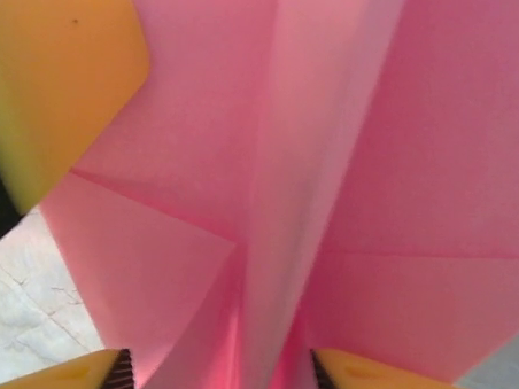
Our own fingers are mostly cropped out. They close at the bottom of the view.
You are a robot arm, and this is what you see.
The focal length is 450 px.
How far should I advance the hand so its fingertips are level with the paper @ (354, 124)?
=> 0.019 m.
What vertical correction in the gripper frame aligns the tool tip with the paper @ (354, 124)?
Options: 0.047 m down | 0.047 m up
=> 0.047 m up
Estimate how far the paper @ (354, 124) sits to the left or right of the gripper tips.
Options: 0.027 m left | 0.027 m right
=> 0.027 m right
